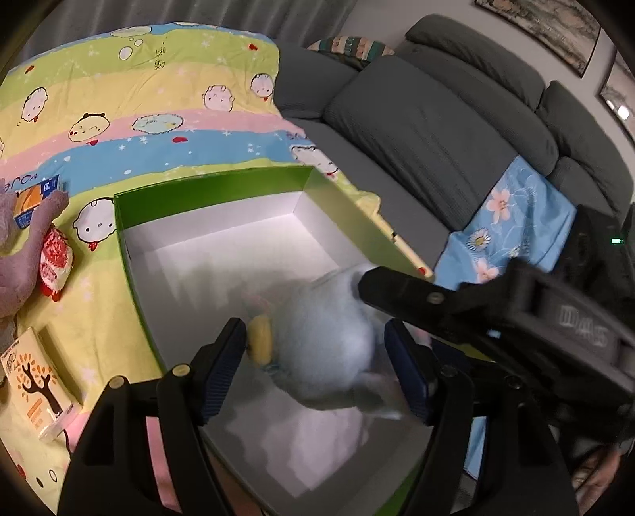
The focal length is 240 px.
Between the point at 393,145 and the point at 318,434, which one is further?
the point at 393,145

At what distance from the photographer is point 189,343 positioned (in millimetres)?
156

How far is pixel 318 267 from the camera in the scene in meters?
0.258

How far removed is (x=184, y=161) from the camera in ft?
0.918

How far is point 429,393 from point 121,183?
1.126 ft

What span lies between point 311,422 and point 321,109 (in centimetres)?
81.6

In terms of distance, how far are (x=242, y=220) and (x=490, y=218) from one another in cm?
56.3

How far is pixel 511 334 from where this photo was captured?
4.9 cm

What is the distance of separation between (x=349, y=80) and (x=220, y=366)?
926 millimetres

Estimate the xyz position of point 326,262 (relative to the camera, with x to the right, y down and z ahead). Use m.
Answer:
(0.009, 0.002, 0.268)

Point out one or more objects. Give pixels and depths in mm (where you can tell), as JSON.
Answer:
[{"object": "blue flowered cloth", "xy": [504, 226], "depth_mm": 481}, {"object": "pale blue plush elephant", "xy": [330, 341], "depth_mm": 95}, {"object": "blue-and-orange carton", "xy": [38, 203]}, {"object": "red-and-white pouch", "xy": [56, 262]}, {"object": "grey sofa", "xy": [429, 119], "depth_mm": 539}, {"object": "green box", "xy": [127, 254]}]

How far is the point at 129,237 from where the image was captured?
0.504 ft

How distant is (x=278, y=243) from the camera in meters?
0.255

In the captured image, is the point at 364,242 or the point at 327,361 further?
the point at 364,242

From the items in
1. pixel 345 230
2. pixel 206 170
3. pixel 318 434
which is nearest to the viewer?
pixel 318 434

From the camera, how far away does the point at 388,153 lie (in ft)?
1.916

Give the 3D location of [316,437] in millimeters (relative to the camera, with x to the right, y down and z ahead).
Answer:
(-1, 132, 147)

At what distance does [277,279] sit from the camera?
0.745ft
